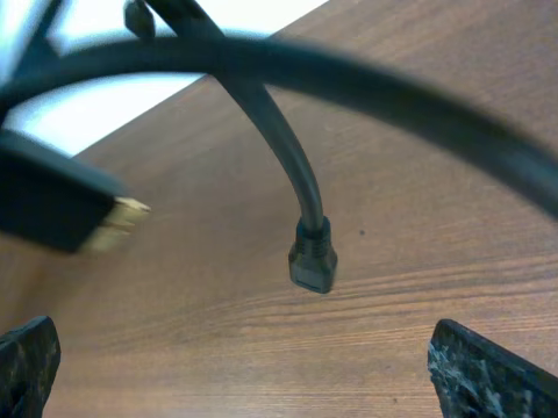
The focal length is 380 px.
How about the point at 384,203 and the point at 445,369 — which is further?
the point at 384,203

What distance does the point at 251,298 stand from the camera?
449mm

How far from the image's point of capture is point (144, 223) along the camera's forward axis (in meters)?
0.595

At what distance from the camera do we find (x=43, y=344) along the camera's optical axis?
85 mm

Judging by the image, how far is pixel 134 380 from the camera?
50.9cm

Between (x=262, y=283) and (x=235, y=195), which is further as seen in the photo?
(x=235, y=195)

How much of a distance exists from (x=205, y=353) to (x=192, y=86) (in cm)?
42.8

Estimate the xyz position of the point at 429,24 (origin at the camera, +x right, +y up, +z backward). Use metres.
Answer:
(0.166, 0.205, -0.434)

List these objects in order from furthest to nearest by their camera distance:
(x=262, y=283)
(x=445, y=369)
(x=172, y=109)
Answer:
(x=172, y=109) > (x=262, y=283) > (x=445, y=369)

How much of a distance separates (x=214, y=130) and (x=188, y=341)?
0.306 metres

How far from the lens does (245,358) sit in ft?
1.410

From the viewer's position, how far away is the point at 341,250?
0.410 m

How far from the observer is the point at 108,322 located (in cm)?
57.2

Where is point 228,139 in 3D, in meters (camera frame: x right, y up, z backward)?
(-0.075, 0.101, -0.549)

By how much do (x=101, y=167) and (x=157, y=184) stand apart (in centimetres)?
19.0

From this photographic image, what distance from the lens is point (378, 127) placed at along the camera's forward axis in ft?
1.409

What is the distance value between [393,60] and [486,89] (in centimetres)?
10.8
